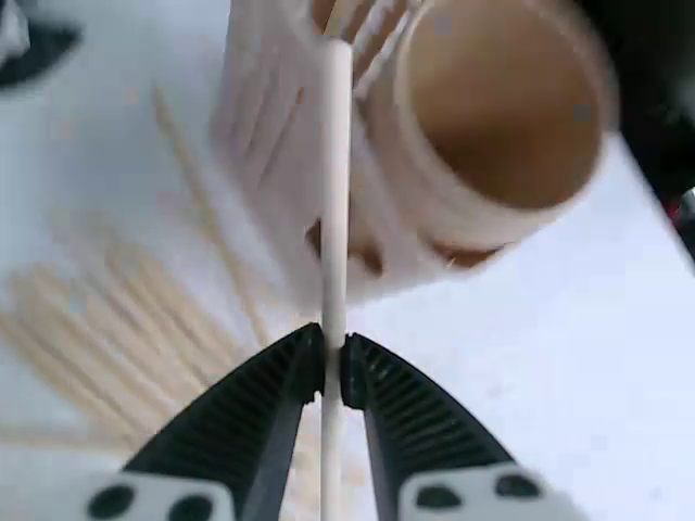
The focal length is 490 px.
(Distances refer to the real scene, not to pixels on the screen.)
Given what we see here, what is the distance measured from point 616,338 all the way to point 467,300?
14.1cm

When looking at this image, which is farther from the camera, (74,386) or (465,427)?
(74,386)

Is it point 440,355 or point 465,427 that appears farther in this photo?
point 440,355

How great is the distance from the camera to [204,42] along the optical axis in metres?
0.327

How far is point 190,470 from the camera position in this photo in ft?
0.268

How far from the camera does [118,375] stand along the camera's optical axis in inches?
10.53

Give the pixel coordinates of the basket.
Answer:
[258,135]

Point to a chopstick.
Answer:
(335, 163)

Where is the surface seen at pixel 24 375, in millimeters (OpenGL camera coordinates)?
(-163, -63, -254)

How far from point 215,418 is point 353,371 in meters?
0.037

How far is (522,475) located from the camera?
3.05 inches

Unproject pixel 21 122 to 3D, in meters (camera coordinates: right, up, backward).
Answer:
(-0.181, 0.074, -0.279)

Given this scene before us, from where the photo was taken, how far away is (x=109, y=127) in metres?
0.295

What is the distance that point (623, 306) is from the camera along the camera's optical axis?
409mm

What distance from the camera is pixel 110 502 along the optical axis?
0.072 meters

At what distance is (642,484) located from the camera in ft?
1.239

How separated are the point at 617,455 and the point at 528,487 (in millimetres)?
369

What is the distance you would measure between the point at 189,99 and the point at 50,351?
17.0 centimetres
